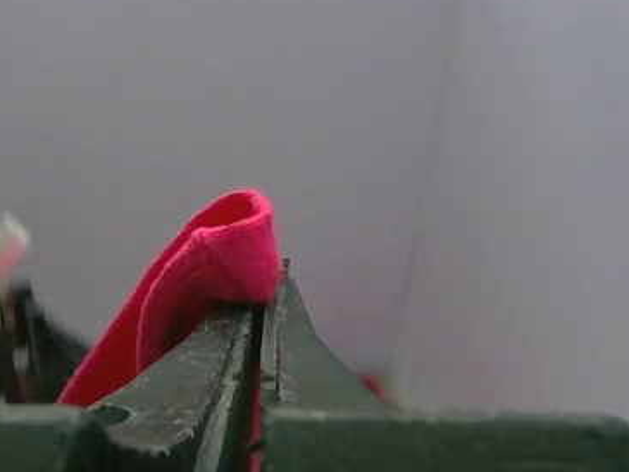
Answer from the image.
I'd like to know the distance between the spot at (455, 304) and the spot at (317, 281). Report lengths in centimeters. about 20.1 cm
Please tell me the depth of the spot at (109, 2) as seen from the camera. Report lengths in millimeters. about 717 mm
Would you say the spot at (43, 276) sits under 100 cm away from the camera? yes
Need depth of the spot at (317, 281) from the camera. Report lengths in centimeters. about 101.3 cm
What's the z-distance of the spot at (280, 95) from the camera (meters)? about 0.849 m
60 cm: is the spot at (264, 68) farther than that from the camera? yes
